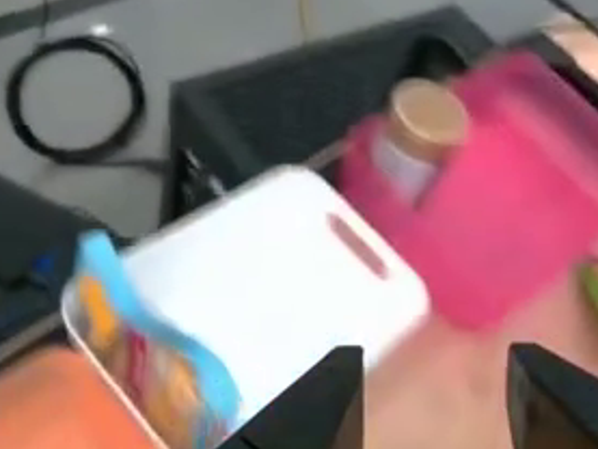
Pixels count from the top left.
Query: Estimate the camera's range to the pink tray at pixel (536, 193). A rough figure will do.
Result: Somewhere near 0.65 metres.
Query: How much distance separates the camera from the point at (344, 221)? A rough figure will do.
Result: The point at (344, 221) sits about 0.49 metres away.
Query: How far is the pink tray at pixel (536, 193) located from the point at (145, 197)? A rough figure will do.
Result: Just about 1.11 metres.
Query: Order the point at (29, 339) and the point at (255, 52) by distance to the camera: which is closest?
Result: The point at (29, 339).
